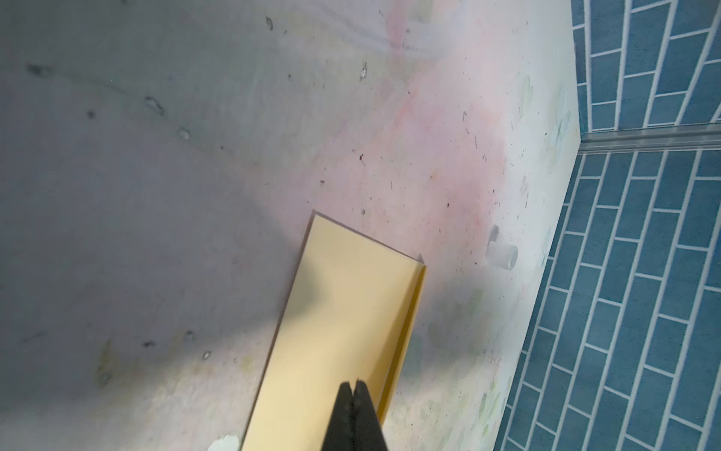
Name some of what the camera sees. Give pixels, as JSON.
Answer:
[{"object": "small white cap", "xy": [502, 256]}]

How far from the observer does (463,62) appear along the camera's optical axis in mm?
180

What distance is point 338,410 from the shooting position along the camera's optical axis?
0.077 meters

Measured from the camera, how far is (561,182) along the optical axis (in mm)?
496

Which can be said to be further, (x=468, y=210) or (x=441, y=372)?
(x=441, y=372)

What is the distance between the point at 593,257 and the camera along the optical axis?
1.805 feet

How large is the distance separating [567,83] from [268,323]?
1.709 ft

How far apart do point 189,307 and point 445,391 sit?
0.280 meters

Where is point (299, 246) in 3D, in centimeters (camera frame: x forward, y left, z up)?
(11.5, 2.4, 0.0)

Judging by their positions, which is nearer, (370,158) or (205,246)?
(205,246)

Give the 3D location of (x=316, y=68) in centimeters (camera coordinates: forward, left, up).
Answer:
(10.5, 1.4, 6.9)

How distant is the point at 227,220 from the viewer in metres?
0.093

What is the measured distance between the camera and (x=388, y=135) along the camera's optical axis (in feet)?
0.464

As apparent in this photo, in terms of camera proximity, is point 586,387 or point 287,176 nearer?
point 287,176

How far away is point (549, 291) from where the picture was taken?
590 mm

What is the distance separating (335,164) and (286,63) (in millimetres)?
41

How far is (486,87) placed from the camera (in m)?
0.211

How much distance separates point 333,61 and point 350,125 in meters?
0.025
